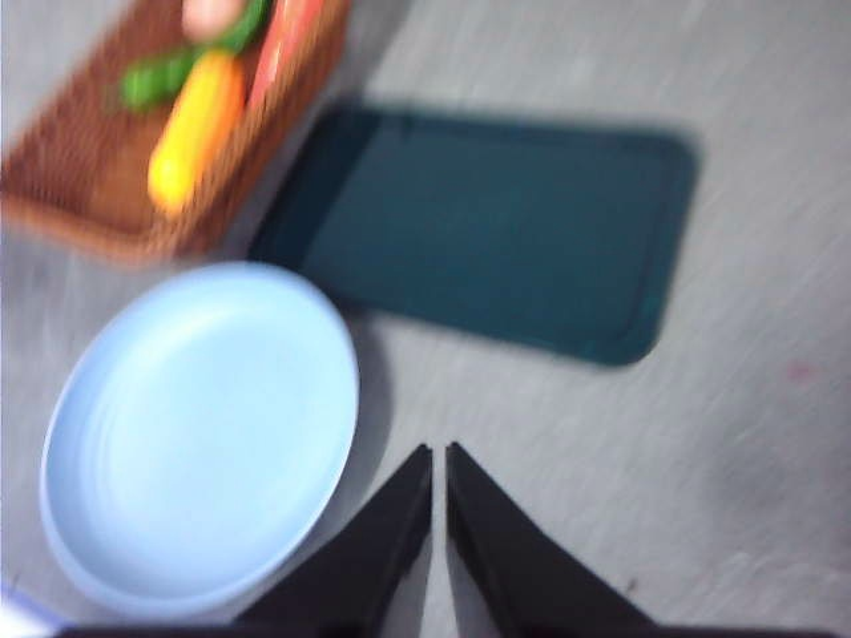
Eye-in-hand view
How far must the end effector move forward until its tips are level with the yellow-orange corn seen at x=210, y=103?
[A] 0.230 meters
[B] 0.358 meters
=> B
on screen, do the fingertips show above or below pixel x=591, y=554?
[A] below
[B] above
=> B
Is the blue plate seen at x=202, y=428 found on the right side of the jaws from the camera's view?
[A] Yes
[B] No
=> B
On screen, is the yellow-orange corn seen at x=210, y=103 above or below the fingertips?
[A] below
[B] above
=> B
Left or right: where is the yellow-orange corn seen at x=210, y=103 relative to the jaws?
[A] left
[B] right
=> A
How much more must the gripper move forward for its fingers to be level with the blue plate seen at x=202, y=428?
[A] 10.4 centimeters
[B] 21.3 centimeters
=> B
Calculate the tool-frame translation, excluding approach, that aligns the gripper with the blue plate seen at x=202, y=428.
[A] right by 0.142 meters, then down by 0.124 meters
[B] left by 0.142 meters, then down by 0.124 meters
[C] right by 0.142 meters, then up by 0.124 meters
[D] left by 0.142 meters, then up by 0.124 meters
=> B
